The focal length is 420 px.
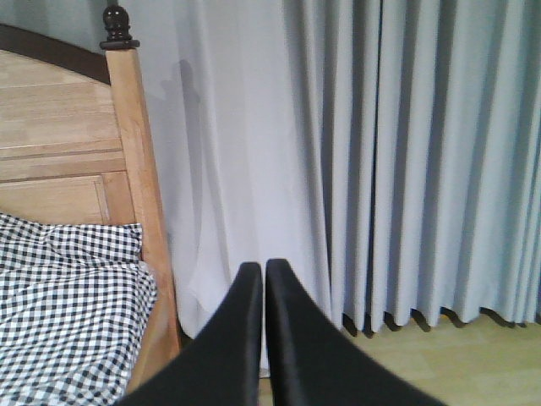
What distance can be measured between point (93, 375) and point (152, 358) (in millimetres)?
279

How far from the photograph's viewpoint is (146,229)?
1108 mm

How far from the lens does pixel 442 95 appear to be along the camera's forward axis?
1.30 meters

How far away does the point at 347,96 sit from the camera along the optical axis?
48.67 inches

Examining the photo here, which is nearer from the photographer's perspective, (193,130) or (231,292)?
(231,292)

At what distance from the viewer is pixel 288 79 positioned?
112.6 centimetres

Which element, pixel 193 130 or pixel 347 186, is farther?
pixel 347 186

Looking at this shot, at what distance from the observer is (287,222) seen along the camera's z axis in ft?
4.00

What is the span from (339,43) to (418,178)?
494 mm

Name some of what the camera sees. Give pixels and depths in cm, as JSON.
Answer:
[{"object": "bedpost", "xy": [134, 169], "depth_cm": 106.0}]

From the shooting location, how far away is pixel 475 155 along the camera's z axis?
4.488 ft

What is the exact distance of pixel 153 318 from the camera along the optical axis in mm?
1030

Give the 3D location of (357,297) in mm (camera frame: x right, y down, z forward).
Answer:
(329, 386, 1454)

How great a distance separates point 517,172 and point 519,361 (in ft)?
2.01

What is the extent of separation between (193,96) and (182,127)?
0.320ft

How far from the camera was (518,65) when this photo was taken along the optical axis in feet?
4.20

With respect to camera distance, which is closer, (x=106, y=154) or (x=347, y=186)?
(x=106, y=154)

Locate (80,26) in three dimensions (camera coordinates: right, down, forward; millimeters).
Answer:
(-468, -409, 1089)
